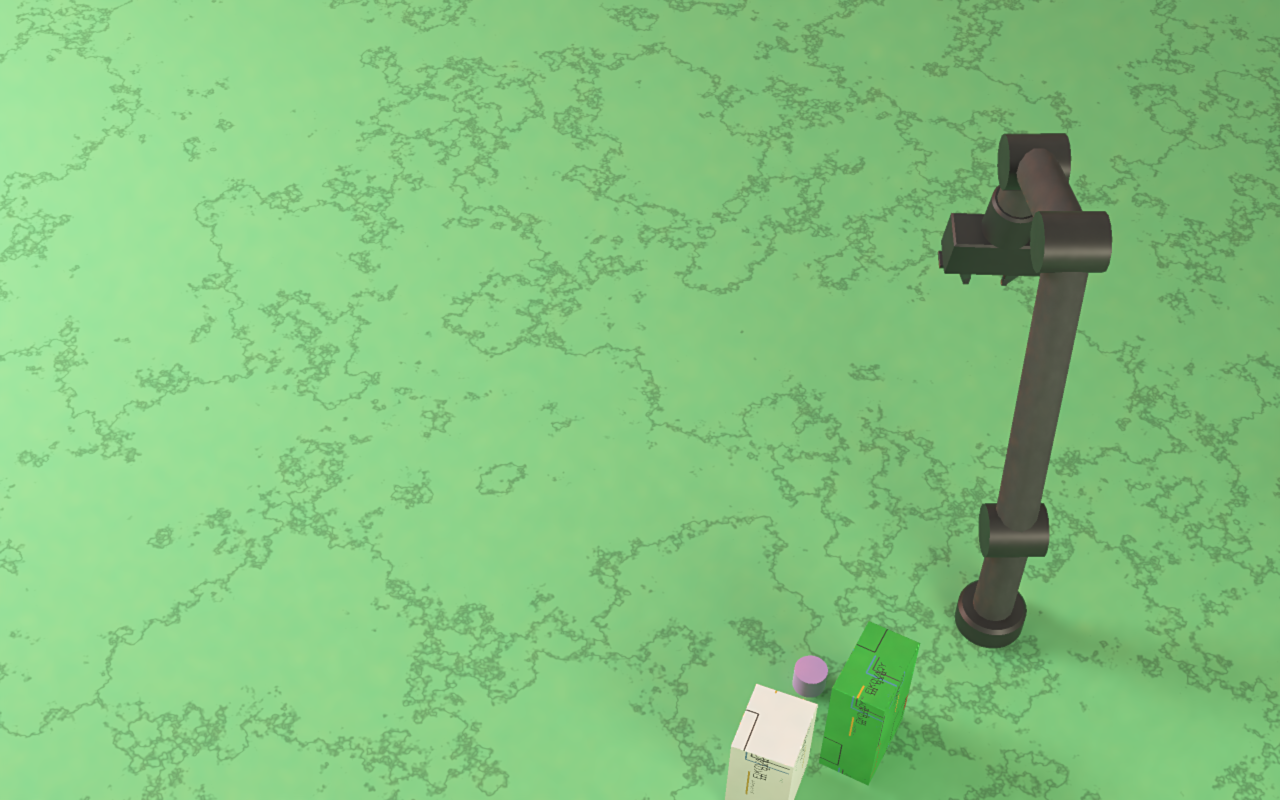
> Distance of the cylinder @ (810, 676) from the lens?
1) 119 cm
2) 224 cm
2
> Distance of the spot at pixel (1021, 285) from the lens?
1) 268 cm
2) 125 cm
1
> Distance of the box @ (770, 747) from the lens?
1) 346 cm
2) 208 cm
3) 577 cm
2
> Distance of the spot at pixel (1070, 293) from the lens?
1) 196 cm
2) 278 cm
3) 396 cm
1
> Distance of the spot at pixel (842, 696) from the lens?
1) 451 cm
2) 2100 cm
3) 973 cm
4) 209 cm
4
